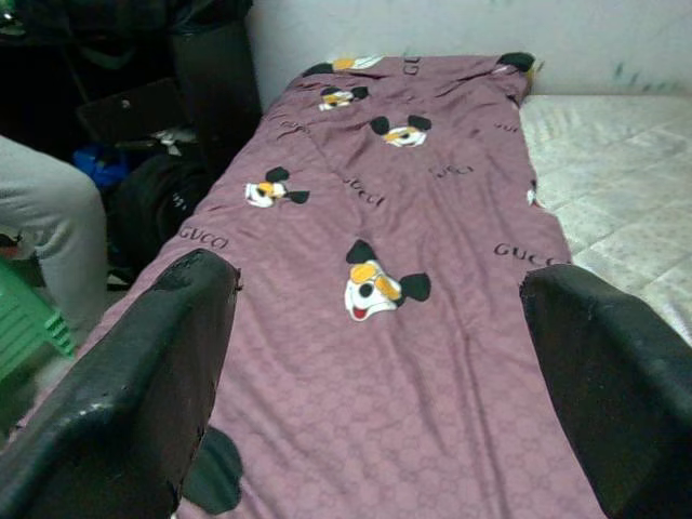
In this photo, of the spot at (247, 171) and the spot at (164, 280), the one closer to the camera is the spot at (164, 280).
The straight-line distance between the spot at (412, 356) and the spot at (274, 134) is 653 millimetres.
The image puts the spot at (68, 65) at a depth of 1022 millimetres.
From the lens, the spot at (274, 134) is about 968 millimetres away.
